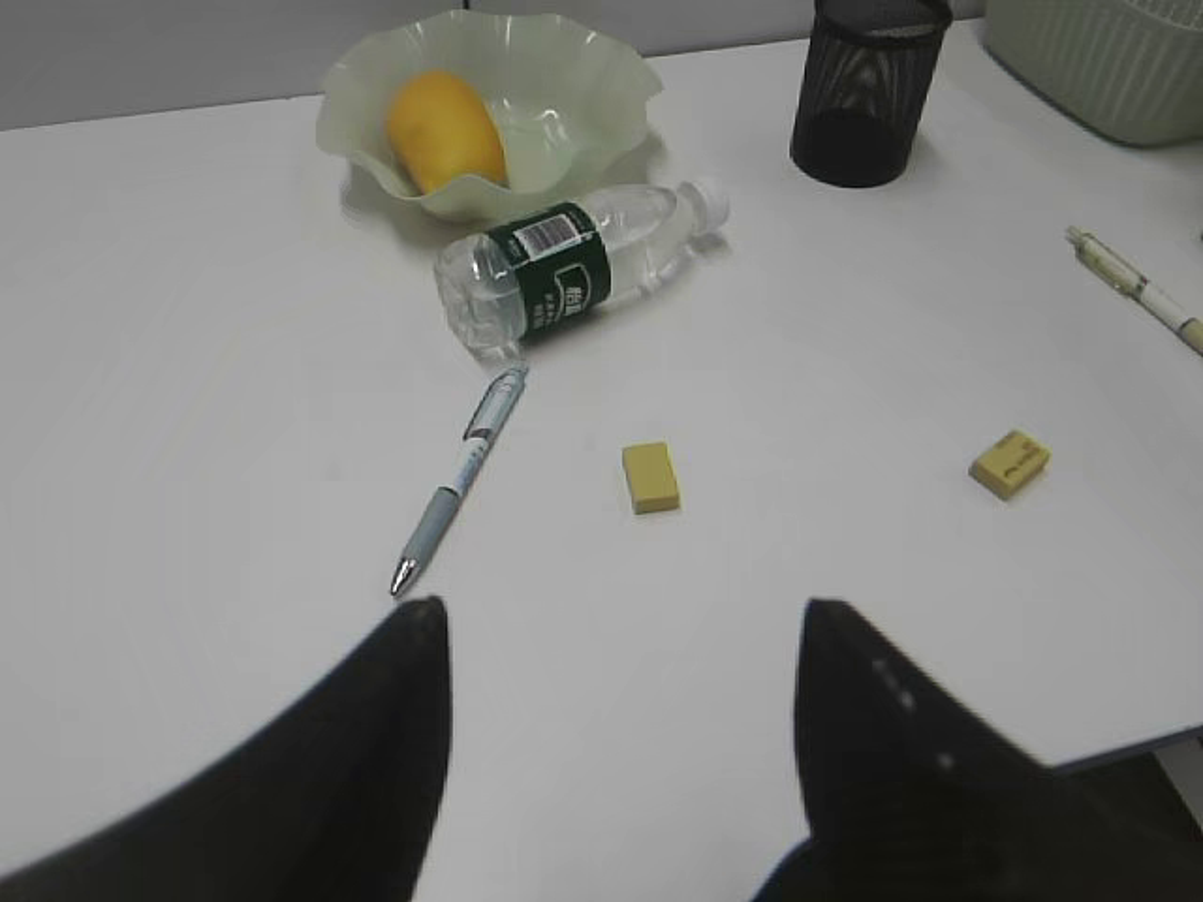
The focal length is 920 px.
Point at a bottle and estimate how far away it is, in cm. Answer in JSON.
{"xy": [536, 271], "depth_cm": 46.8}
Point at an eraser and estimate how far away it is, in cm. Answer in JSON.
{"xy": [1004, 468], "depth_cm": 43.3}
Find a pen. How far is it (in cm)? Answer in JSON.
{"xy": [502, 393], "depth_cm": 47.1}
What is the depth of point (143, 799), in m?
0.339
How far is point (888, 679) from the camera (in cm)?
9.4
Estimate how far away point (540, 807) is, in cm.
33.9
